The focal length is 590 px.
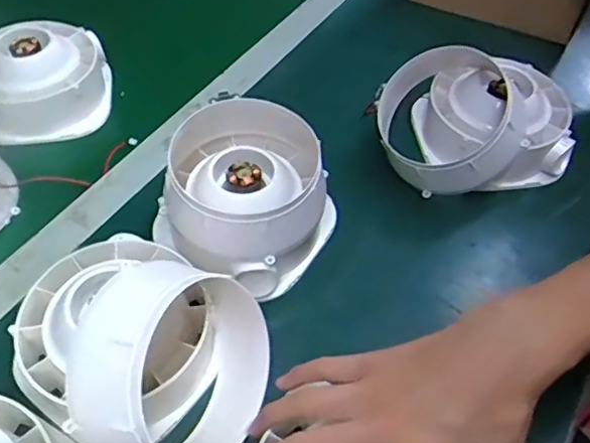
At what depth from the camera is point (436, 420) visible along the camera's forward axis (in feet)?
1.028

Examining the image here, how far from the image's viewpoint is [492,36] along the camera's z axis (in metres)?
0.694

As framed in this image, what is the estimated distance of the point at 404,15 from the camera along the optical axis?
72.7 cm

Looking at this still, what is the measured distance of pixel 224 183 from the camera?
461mm

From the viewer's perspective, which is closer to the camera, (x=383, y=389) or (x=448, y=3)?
(x=383, y=389)

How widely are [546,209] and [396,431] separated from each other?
1.066 ft

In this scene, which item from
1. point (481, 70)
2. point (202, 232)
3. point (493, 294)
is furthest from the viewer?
point (481, 70)

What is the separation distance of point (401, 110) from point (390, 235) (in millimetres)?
153

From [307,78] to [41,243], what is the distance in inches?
12.92

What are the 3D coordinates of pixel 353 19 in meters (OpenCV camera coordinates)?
(0.069, -0.238, 0.690)

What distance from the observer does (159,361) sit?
0.385 metres

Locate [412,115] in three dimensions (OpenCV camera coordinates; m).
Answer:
(0.121, -0.110, 0.607)

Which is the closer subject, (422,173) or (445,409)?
(445,409)

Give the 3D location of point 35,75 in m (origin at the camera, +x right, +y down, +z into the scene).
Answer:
(-0.249, -0.141, 0.562)

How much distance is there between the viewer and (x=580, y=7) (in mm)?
638

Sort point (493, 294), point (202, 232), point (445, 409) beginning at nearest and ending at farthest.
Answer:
point (445, 409) → point (202, 232) → point (493, 294)

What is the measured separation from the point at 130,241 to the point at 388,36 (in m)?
0.418

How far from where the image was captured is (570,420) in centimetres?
40.2

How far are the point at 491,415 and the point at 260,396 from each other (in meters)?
0.146

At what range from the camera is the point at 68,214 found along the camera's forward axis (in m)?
0.515

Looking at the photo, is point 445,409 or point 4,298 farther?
point 4,298

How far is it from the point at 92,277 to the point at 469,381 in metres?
0.257

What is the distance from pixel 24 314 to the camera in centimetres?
40.3
